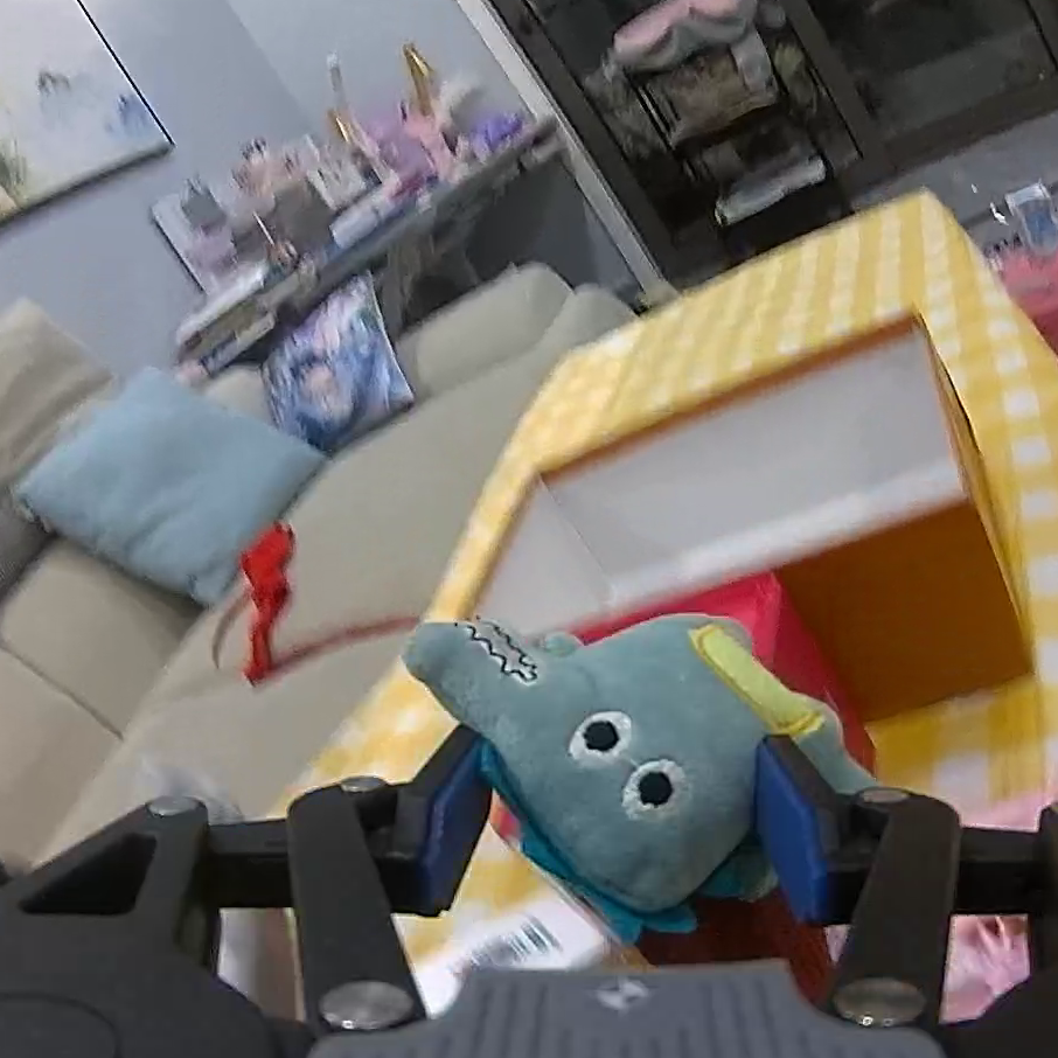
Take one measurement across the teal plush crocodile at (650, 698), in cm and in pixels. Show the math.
Actual span ~ 5.2 cm
Endpoints: (521, 833), (726, 619)
Span in the image = sqrt((726 - 521)**2 + (833 - 619)**2) = 296 px
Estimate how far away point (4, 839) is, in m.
0.88
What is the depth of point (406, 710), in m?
0.68
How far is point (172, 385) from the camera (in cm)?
142.6
